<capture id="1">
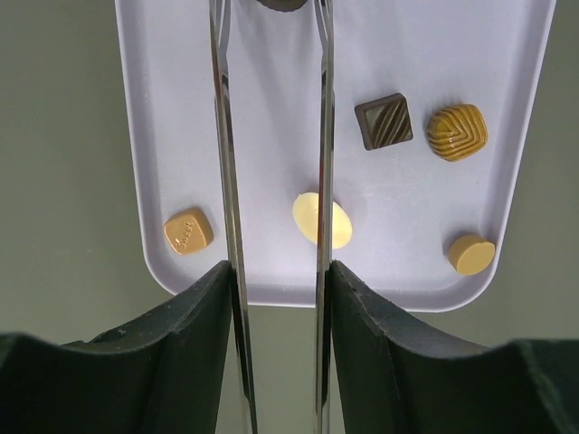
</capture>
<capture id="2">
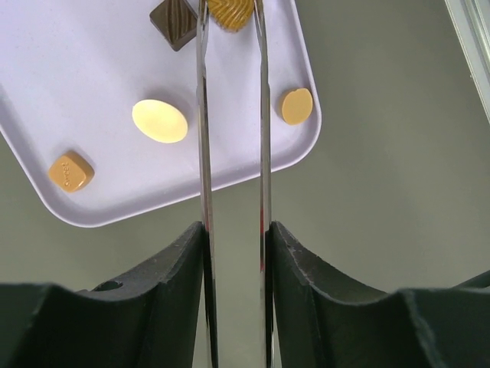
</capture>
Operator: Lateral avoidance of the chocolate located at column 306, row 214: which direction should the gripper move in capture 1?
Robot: Left
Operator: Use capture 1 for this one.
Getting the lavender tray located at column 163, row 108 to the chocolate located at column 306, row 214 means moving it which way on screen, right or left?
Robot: Right
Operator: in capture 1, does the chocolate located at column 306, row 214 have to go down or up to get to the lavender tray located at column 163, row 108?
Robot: Up
